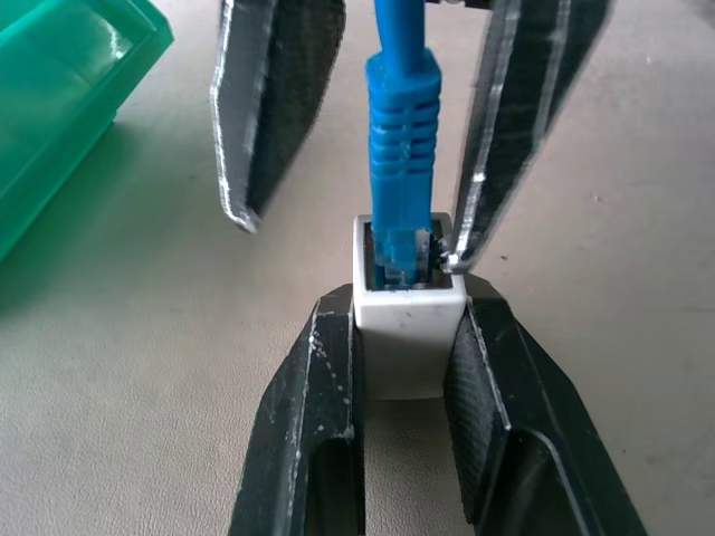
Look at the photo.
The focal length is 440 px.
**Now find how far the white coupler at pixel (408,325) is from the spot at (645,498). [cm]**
approx. 5.3cm

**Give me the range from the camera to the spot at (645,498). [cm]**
approx. 7.7cm

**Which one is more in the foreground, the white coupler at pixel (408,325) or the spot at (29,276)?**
the white coupler at pixel (408,325)

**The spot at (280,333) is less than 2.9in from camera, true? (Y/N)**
N

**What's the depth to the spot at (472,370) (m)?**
approx. 0.069m

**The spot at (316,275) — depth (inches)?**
approx. 4.5in

